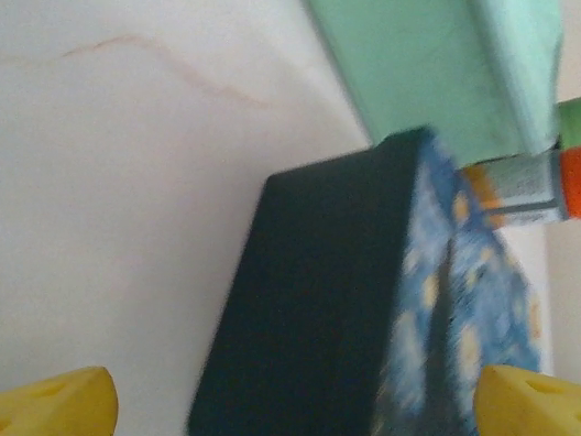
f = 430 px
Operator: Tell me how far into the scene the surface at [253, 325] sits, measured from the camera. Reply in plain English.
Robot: From the viewpoint of this photo, the surface at [253, 325] is 152 millimetres away.
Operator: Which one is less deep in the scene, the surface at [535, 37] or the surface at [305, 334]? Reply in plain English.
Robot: Comparing the surface at [535, 37] and the surface at [305, 334], the smaller distance from the camera belongs to the surface at [305, 334].
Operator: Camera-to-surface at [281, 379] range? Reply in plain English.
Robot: The camera's distance to the surface at [281, 379] comes out to 132 millimetres.
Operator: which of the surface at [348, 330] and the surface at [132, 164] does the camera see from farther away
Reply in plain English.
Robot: Comparing the surface at [348, 330] with the surface at [132, 164], the object at greater depth is the surface at [132, 164].
